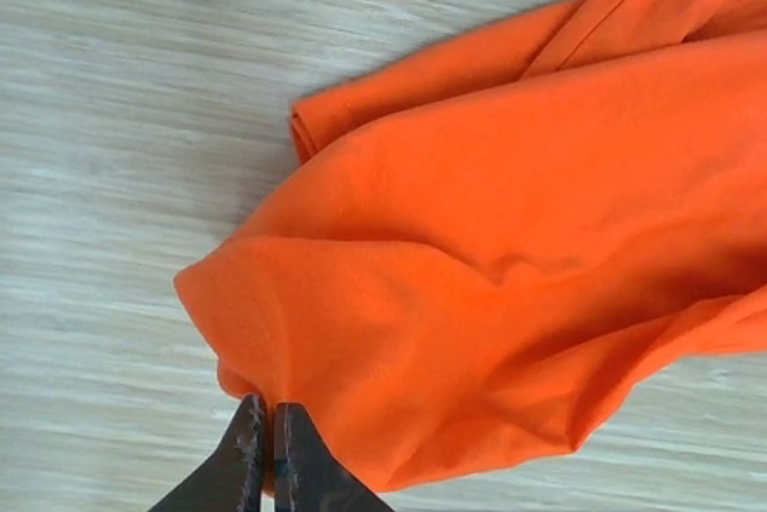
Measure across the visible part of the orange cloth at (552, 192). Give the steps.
True size ≈ 15.3 cm
Edges: (477, 30), (639, 378)
Size in the image = sqrt((639 - 477)^2 + (378 - 30)^2) = 384 px
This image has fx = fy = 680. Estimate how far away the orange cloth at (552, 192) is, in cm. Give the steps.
Depth = focal length * true size / size in the image = 680 * 15.3 / 384 = 27.1 cm
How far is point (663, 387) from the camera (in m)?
0.316
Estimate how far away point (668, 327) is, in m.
0.282
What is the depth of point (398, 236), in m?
0.266
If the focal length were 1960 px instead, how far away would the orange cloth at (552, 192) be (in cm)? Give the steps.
Depth = focal length * true size / size in the image = 1960 * 15.3 / 384 = 78.1 cm
